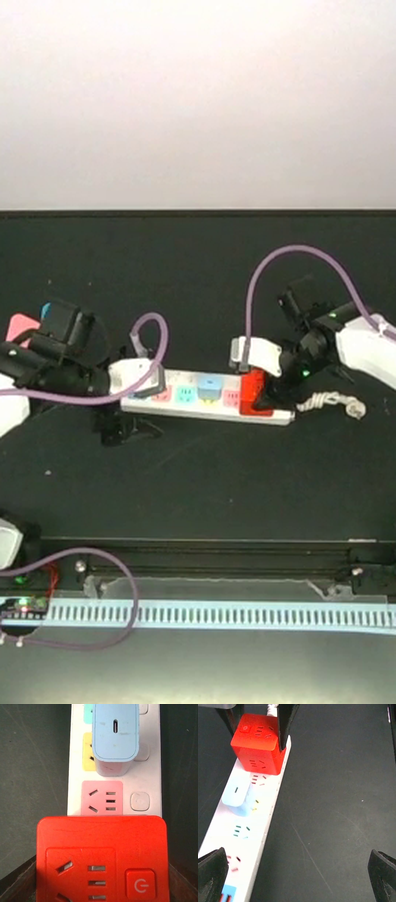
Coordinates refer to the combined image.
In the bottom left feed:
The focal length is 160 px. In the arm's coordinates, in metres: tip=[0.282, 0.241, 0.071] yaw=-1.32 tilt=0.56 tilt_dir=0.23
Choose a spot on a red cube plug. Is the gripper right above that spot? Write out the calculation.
Red cube plug: at (102, 856)
Where the gripper would land: (101, 859)
Error right in the picture ≈ 0.000 m
Error up in the picture ≈ 0.007 m
Picture right, in the arm's axes = (cos(yaw), sin(yaw)) = (cos(-1.32), sin(-1.32)) = (0.248, -0.969)
Picture up, in the arm's axes = (-sin(yaw), cos(yaw)) = (0.969, 0.248)
Move = error right × picture right + error up × picture up = 0.000 × (0.248, -0.969) + 0.007 × (0.969, 0.248) = (0.007, 0.002) m
Target = tip + move = (0.282, 0.241) + (0.007, 0.002) = (0.289, 0.243) m
Length of the move = √(0.007² + 0.002²) = 0.007 m
Lined up (within 0.02 m)? 0.007 < 0.02, so yes
